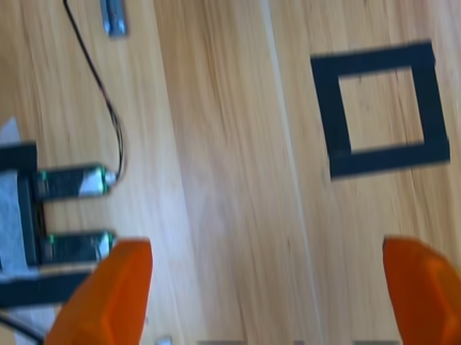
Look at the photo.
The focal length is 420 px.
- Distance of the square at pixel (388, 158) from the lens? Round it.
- 0.34 m
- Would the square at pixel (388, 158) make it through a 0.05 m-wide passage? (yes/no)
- No
